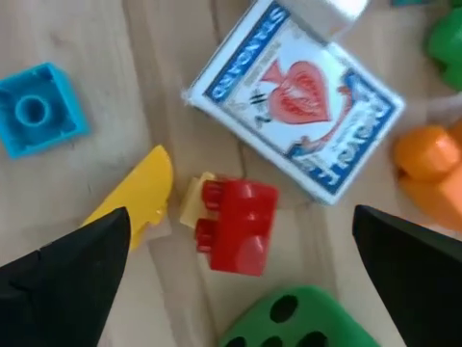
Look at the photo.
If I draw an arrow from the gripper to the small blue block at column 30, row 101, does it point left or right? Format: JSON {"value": "left"}
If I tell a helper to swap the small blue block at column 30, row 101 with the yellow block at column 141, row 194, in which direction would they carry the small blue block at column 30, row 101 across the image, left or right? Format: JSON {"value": "right"}
